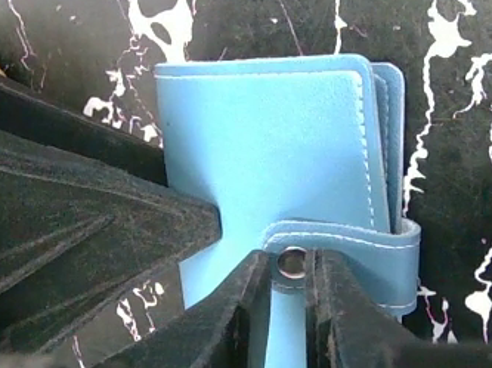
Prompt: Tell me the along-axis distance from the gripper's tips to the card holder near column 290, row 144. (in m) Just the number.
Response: 0.021

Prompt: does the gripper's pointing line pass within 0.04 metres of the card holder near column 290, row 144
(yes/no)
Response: Yes

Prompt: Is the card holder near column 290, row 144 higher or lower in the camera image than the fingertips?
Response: Higher

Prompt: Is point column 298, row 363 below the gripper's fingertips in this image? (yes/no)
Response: Yes

